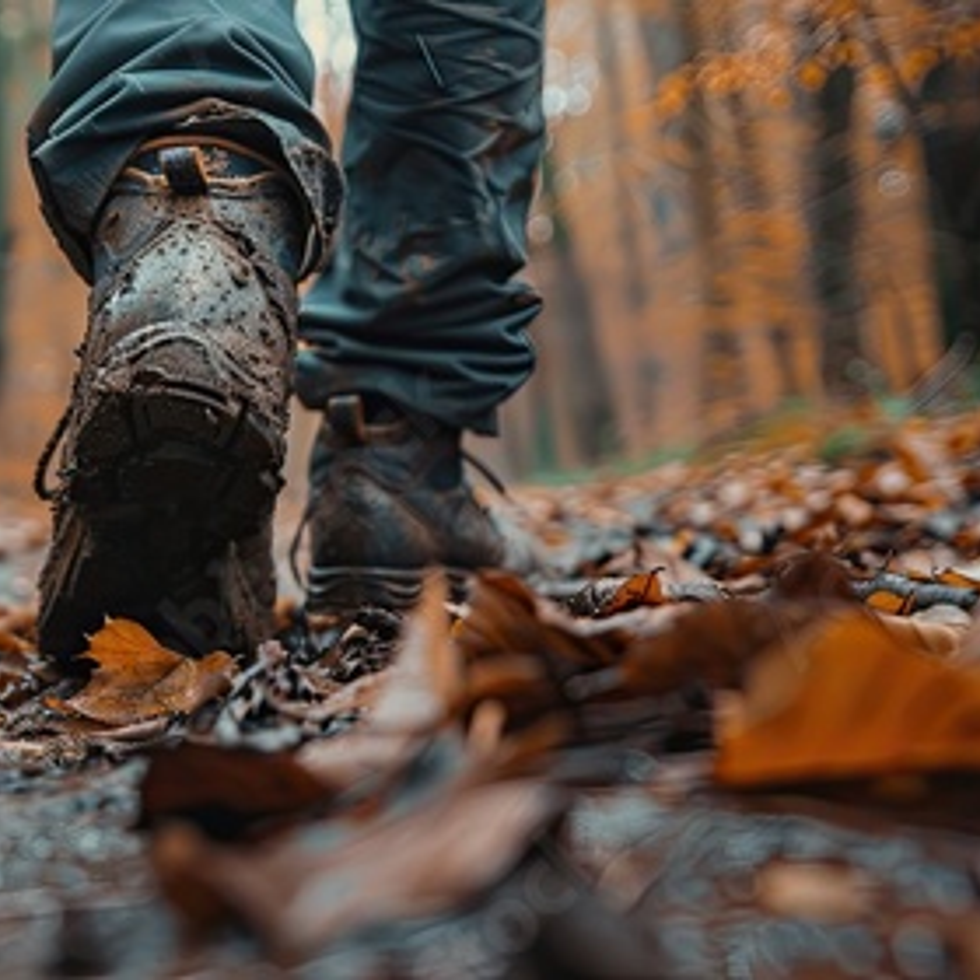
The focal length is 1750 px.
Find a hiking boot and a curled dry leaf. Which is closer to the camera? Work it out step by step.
Hiking boot: at (176, 407), depth ≈ 74.6 cm
Curled dry leaf: at (358, 866), depth ≈ 43.4 cm
Depths: 43.4 < 74.6
Closer to the camera: curled dry leaf
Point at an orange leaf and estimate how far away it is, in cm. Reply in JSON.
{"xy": [880, 712], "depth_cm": 44.3}
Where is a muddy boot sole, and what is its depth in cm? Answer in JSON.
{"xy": [166, 523], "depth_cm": 81.9}
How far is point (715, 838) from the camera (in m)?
0.466
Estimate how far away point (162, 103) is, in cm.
81.2
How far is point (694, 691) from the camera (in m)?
0.503
